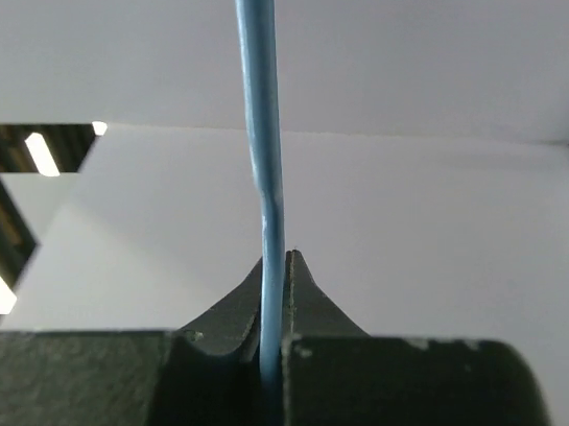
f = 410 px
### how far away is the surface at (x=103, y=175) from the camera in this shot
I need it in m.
0.694

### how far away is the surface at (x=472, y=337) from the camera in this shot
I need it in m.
0.496

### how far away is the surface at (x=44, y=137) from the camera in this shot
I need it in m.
2.847

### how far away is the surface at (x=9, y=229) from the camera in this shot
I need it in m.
2.706

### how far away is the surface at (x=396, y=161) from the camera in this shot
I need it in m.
0.752

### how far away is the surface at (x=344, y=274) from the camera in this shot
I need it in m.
0.564

